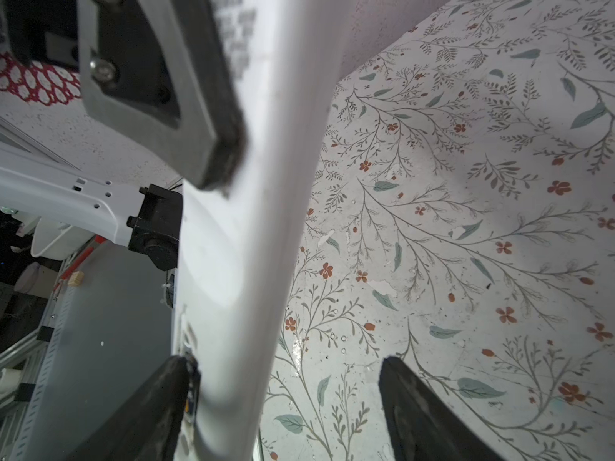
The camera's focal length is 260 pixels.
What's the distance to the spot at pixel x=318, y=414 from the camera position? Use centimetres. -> Close to 26.7 centimetres.
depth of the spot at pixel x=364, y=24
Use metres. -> The spot at pixel x=364, y=24 sits about 0.551 metres away.
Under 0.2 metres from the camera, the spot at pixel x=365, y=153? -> Nope.
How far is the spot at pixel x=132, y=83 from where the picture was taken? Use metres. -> Its depth is about 0.082 metres.
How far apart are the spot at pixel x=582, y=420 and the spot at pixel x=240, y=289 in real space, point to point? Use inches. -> Around 10.9 inches, point to point.
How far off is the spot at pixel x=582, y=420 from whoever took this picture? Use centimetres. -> Its depth is about 20.4 centimetres.
